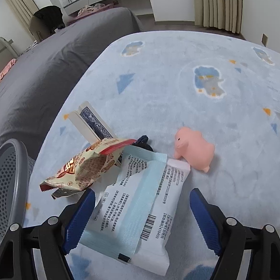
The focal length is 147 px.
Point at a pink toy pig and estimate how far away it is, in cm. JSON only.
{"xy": [194, 151], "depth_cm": 13.6}
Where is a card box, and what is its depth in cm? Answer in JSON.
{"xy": [93, 124], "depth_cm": 13.8}
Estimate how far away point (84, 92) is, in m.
0.254
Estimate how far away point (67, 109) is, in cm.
24.6
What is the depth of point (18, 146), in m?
0.224
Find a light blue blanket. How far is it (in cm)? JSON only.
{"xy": [213, 88], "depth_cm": 19.4}
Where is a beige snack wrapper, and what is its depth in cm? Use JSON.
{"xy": [86, 167], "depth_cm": 11.9}
